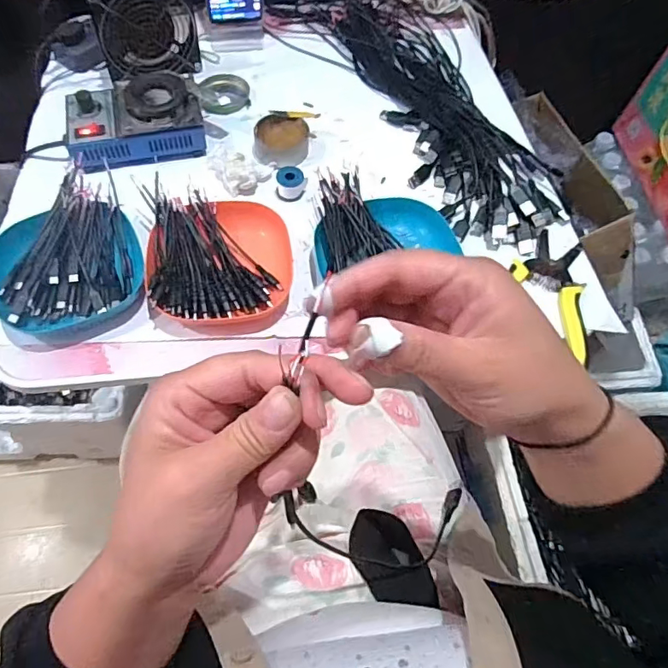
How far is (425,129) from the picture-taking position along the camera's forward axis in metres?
0.605

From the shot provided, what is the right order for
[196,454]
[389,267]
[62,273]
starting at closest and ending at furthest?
[196,454] → [389,267] → [62,273]

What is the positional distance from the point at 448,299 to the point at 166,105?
45.9 cm

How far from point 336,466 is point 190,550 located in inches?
12.33

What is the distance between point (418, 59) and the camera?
67.3cm

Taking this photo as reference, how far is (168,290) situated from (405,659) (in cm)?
33.6

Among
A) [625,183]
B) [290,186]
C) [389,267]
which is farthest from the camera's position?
[625,183]

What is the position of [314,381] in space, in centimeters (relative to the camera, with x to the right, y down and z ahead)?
(-0.9, 1.9, 21.1)

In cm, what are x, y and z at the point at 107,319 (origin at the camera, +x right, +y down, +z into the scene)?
(-21.2, -1.3, 45.5)

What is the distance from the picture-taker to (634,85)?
974 millimetres

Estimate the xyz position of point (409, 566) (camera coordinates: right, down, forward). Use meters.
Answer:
(0.057, 0.179, 0.402)

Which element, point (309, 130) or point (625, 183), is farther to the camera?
point (625, 183)

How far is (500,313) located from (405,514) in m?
0.305

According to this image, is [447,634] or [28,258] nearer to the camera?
[447,634]

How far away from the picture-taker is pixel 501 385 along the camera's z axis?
23.2 centimetres

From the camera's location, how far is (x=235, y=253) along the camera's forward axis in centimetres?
49.2

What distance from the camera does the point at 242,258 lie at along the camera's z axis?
1.606 feet

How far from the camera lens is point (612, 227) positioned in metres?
0.715

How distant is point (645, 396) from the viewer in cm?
74.0

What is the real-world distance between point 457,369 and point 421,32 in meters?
0.633

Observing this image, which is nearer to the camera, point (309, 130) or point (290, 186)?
point (290, 186)

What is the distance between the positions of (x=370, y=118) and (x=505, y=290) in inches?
18.16

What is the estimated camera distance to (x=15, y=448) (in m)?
0.837
